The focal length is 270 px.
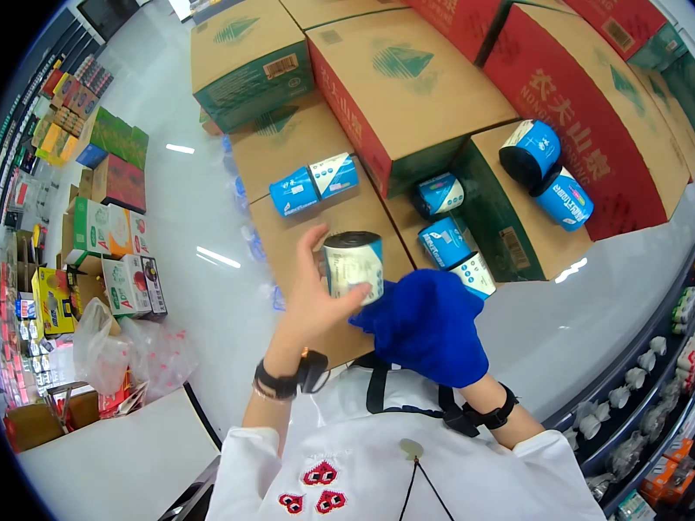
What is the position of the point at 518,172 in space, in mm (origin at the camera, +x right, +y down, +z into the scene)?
(249, -134, 321)

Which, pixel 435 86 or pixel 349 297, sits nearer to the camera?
pixel 349 297

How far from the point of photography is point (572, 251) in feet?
1.059

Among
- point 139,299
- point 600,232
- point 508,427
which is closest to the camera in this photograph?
point 508,427

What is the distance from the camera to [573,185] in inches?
10.38

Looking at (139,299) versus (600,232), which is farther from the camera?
(139,299)

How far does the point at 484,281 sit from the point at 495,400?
0.224m

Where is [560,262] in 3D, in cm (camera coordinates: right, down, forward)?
(33.3, 0.1, 32.3)

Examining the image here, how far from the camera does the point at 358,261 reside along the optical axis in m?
0.321

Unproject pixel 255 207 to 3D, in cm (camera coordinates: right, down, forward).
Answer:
(-20.3, -11.6, 55.6)

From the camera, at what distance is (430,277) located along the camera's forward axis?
1.056ft

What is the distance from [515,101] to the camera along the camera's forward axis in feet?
1.136

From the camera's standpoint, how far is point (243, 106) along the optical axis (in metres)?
0.531

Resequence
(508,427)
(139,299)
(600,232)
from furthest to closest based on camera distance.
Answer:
1. (139,299)
2. (600,232)
3. (508,427)

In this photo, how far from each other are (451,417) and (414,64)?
0.592m

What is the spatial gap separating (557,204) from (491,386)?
0.901ft

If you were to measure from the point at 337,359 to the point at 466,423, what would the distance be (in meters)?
0.278

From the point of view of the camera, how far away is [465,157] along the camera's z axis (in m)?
0.410

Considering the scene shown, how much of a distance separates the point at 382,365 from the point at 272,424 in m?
0.268

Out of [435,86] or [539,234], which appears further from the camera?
[435,86]

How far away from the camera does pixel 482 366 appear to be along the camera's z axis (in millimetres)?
279

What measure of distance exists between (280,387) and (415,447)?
18.9 cm

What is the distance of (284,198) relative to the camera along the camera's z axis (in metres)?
0.490
